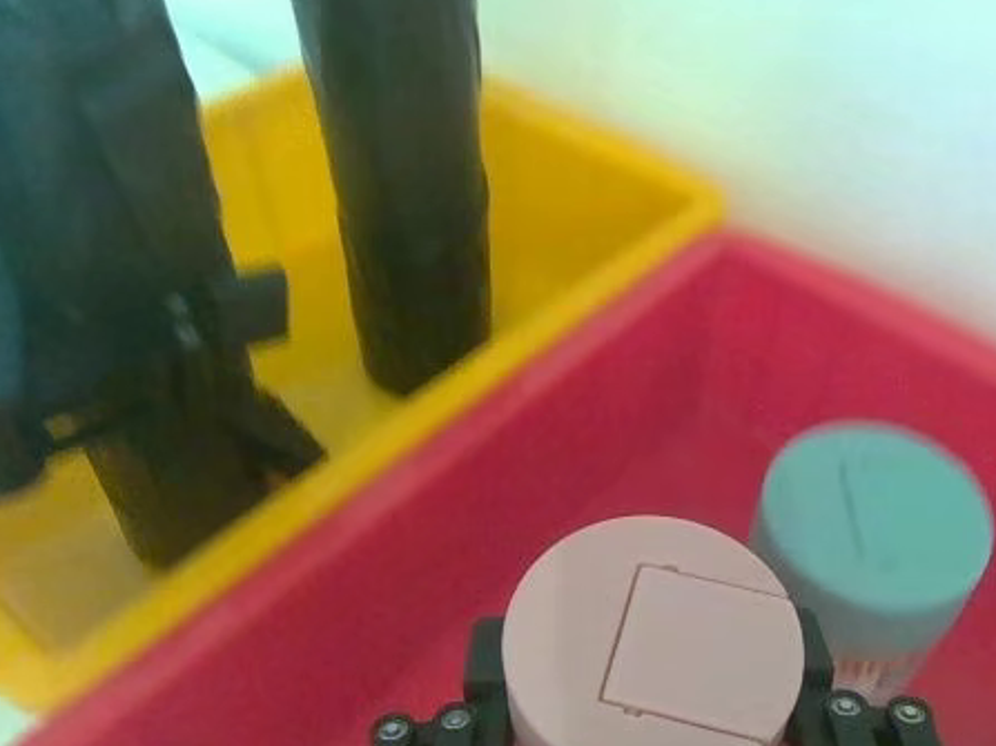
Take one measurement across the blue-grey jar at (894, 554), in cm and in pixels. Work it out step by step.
True span: about 5.1 cm
Endpoints: (805, 433), (950, 628)
Span in the image = sqrt((950 - 805)^2 + (628 - 433)^2) = 243 px
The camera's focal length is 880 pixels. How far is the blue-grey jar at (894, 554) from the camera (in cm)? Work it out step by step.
Depth = focal length * true span / span in the image = 880 * 5.1 / 243 = 18.5 cm
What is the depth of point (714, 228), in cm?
27.2
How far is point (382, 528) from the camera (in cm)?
20.1
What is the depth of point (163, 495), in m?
0.229
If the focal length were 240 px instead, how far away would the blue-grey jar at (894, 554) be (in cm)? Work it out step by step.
Depth = focal length * true span / span in the image = 240 * 5.1 / 243 = 5.0 cm
